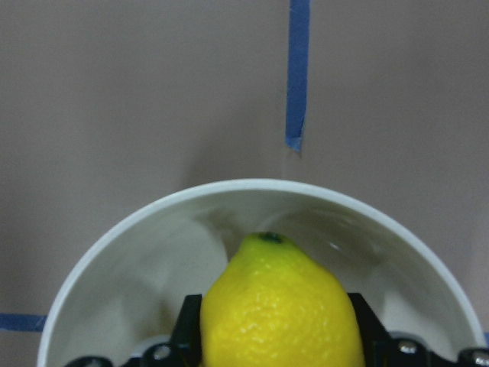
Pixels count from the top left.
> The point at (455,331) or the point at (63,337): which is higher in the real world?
The point at (63,337) is higher.
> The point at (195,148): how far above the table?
Its height is 0.0 centimeters.
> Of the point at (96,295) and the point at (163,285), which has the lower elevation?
It's the point at (163,285).
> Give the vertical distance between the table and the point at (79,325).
Its height is 5.9 centimeters.
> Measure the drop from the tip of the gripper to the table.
The tips are 2.7 centimeters up.
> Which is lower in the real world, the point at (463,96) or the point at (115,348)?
The point at (463,96) is lower.
